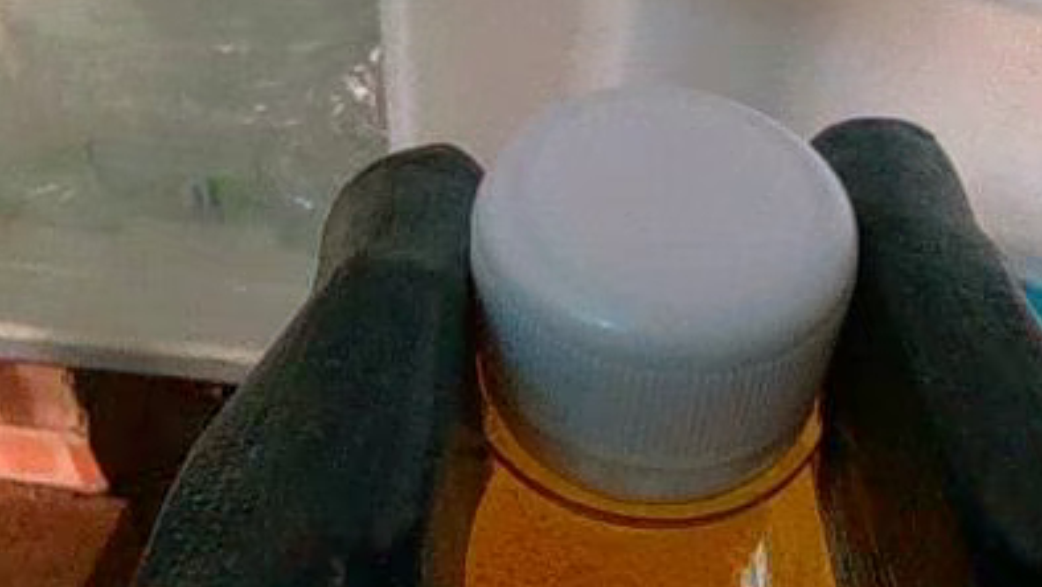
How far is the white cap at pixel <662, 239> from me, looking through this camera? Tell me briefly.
In this image, the depth of the white cap at pixel <662, 239> is roughly 7.6 cm.
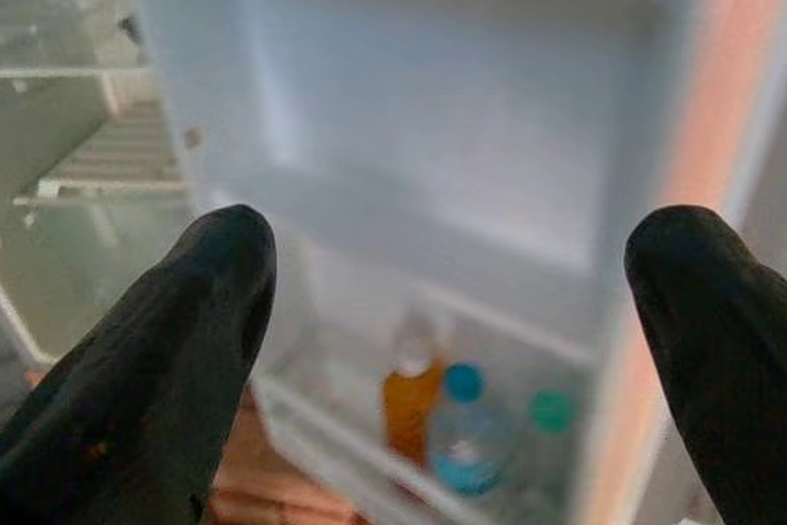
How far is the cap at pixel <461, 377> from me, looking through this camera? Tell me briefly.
In this image, the depth of the cap at pixel <461, 377> is roughly 45.6 cm.
